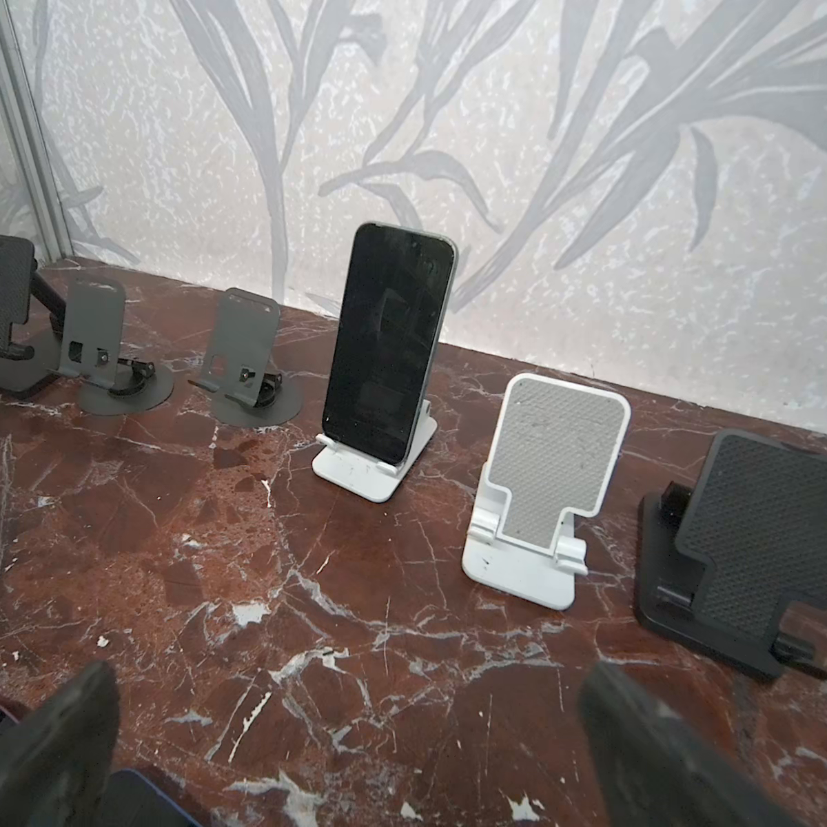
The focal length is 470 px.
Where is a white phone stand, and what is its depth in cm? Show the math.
Location: (546, 472)
Endpoints: (514, 595), (572, 383)
Size in pixels = sqrt((572 - 514)**2 + (595 - 383)**2) = 220 px
Real size ~ 12.2 cm
Distance = focal length * real size / size in pixels = 470 * 12.2 / 220 = 26.1 cm
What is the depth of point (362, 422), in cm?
33.4
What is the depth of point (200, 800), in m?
0.200
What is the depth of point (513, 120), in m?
0.450
